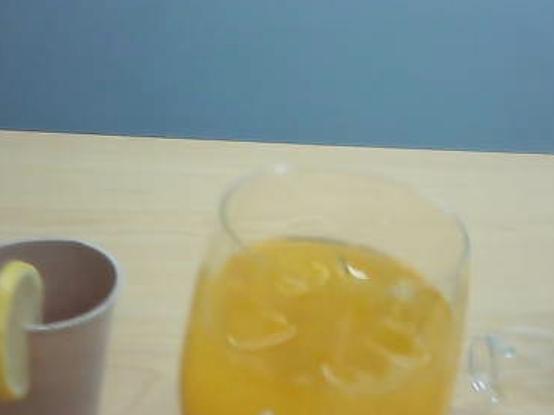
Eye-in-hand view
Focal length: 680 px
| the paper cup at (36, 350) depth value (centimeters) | 29.1 |
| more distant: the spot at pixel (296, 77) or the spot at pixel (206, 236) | spot at pixel (296, 77) |
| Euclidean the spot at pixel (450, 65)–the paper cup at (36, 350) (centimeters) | 177.2 |
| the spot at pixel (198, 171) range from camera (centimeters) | 66.3 |
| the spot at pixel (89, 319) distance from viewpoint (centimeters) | 30.0 |
